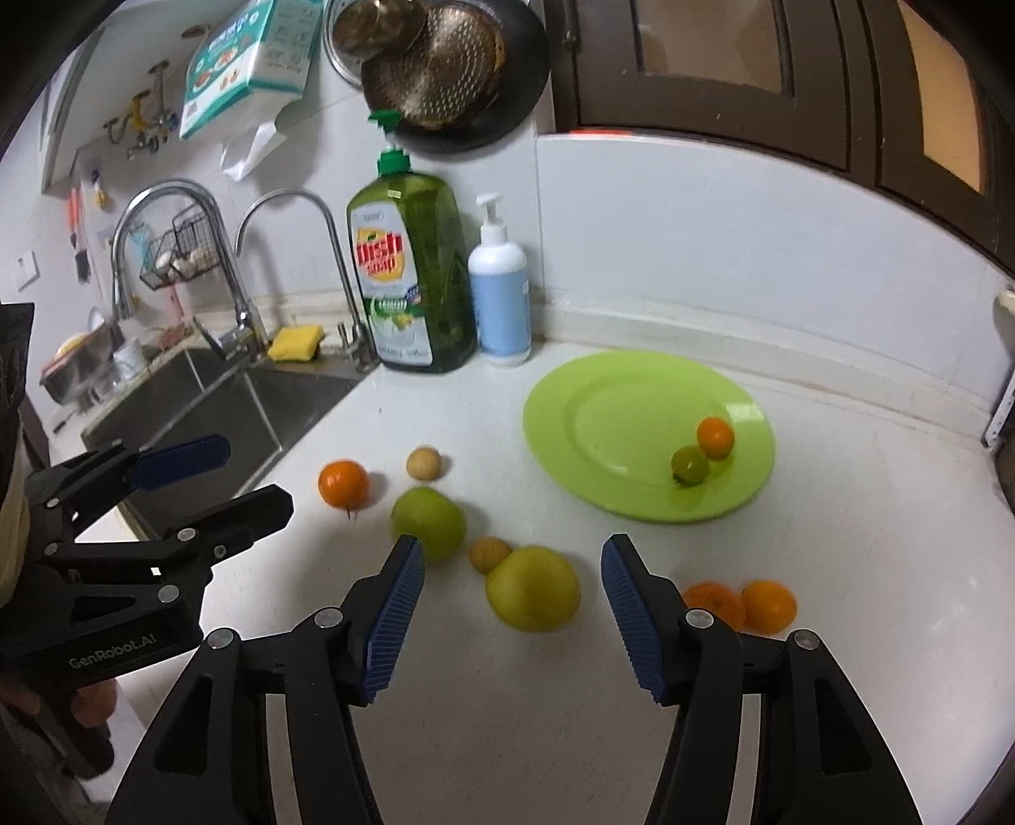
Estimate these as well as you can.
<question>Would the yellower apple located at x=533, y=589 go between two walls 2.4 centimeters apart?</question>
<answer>no</answer>
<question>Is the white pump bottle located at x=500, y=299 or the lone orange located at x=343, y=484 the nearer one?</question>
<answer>the lone orange</answer>
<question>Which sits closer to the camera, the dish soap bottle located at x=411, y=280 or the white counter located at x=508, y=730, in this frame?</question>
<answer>the white counter</answer>
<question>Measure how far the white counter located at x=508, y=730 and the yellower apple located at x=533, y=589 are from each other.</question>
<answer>8.2 centimeters</answer>
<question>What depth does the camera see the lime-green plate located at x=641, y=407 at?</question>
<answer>35.4 centimeters</answer>
